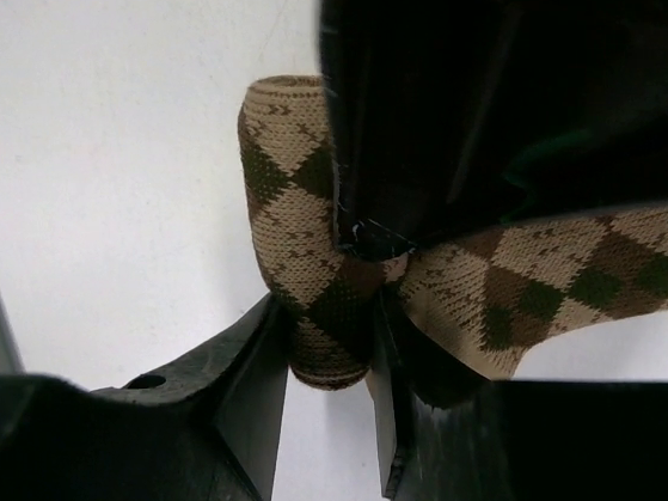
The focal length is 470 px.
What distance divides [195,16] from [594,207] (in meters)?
0.115

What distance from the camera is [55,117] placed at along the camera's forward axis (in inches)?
6.13

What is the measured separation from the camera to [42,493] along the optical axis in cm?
3.5

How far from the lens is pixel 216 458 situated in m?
0.064

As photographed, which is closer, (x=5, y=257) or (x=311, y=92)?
(x=311, y=92)

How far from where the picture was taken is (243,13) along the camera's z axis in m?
0.128

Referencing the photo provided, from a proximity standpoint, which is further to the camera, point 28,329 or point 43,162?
point 28,329

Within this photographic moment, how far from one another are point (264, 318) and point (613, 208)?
0.077 m

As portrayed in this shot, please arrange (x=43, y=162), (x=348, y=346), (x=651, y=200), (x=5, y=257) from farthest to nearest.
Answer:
(x=5, y=257) → (x=43, y=162) → (x=348, y=346) → (x=651, y=200)

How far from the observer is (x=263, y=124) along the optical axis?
0.104m

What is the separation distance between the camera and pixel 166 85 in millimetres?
142

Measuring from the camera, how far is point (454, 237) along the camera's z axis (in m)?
0.099

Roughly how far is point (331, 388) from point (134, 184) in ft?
0.310

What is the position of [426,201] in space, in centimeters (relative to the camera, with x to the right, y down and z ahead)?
(1.8, -1.0, 9.4)

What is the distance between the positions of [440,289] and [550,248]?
32mm

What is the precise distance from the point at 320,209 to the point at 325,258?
0.013 m

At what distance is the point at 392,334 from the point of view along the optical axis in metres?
0.102

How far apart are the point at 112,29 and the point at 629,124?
138 mm

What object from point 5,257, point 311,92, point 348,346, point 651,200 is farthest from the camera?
point 5,257

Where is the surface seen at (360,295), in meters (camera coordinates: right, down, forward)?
(0.007, 0.012, 0.122)

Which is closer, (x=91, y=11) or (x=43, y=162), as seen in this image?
(x=91, y=11)

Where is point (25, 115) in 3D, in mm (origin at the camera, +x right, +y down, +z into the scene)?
(-103, -45, 158)

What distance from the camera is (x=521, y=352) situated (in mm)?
140
